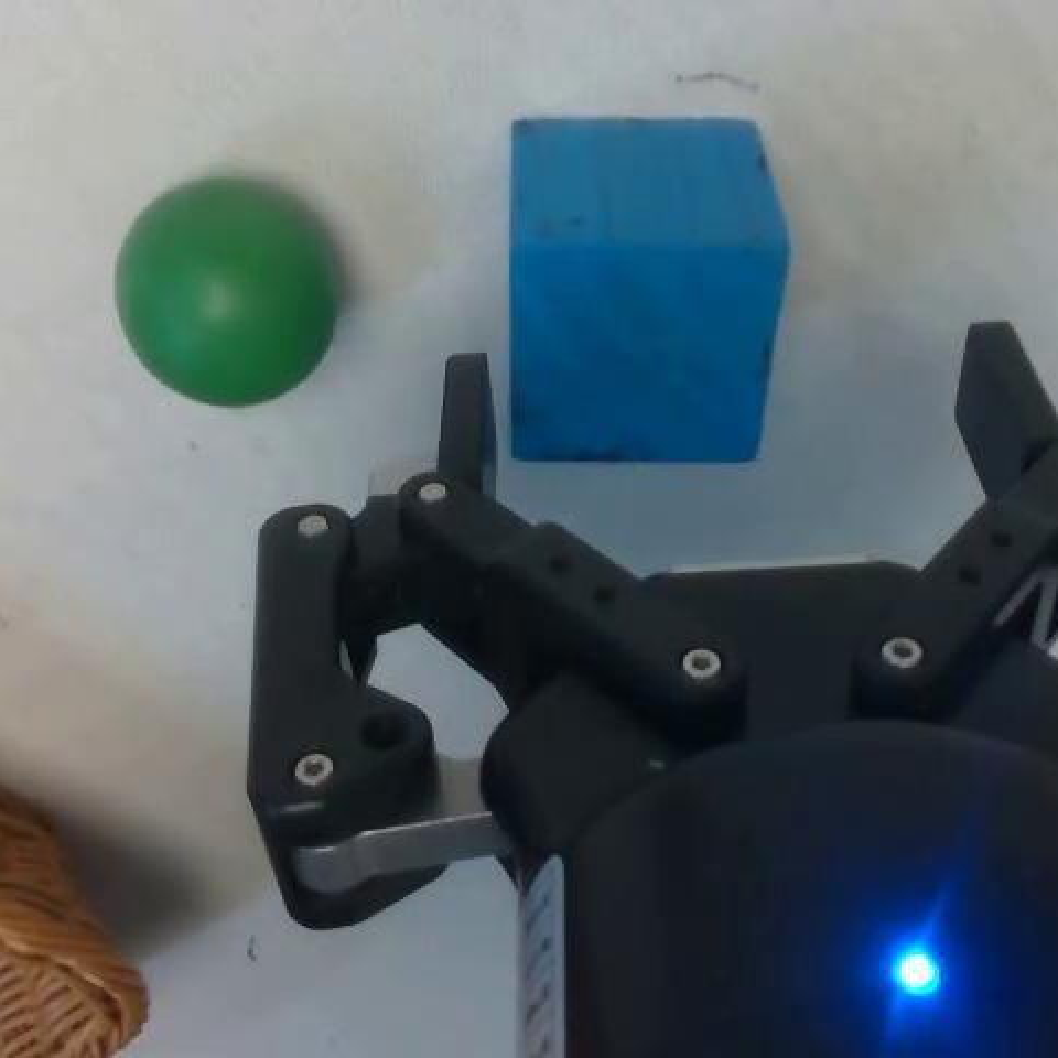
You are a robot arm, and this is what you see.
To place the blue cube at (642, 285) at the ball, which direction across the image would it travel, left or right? Left.
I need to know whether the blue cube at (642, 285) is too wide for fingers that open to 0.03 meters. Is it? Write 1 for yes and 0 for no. 1
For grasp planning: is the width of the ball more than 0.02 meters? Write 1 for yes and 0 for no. 1
